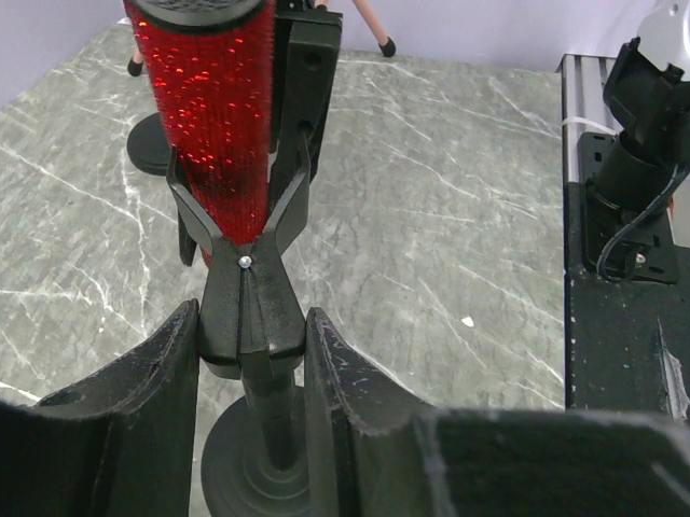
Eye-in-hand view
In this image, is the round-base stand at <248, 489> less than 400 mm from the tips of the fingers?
Yes.
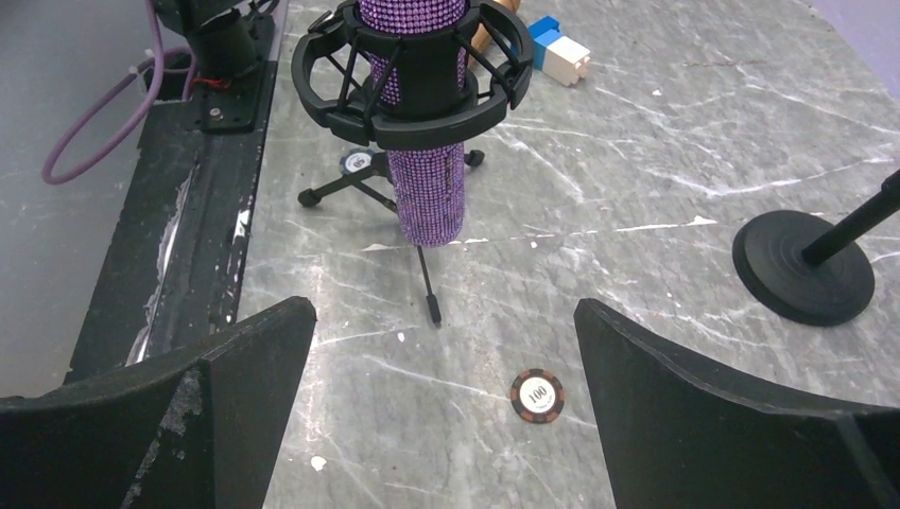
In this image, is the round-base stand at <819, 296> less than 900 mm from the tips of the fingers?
Yes.
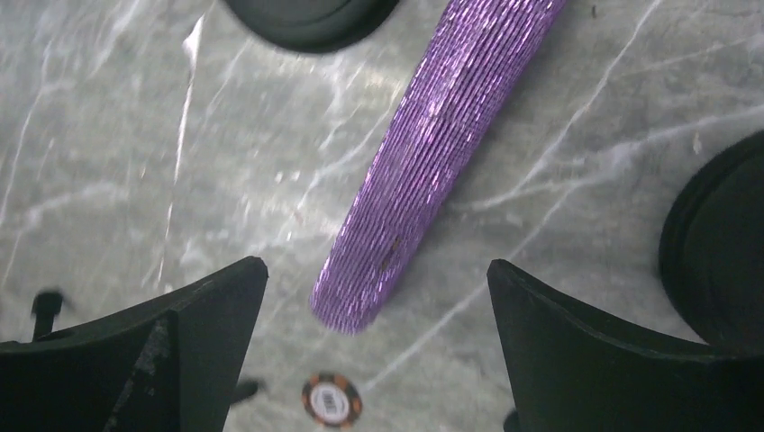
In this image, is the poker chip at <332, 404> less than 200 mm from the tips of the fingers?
Yes.
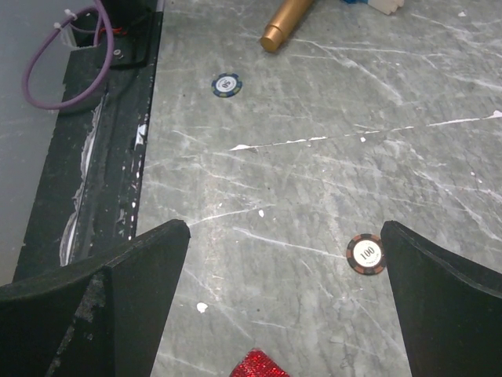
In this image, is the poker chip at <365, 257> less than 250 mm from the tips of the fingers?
Yes.
